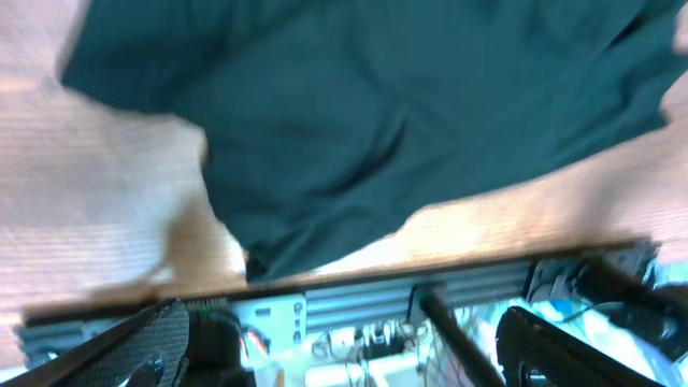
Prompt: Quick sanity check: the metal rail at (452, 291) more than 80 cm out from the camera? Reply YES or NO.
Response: NO

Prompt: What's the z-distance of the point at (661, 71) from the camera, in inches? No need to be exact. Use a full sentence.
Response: Looking through the camera, the point at (661, 71) is about 16 in away.

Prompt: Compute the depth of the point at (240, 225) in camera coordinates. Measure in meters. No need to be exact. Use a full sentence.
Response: The z-distance from the camera to the point at (240, 225) is 0.33 m.

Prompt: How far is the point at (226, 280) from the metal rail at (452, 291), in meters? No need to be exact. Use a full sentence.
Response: Measured in 3D, the distance from the point at (226, 280) to the metal rail at (452, 291) is 0.27 m.

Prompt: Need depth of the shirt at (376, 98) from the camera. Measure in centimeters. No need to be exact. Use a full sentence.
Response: The depth of the shirt at (376, 98) is 33 cm.

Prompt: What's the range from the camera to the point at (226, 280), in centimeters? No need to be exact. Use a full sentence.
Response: In this image, the depth of the point at (226, 280) is roughly 36 cm.

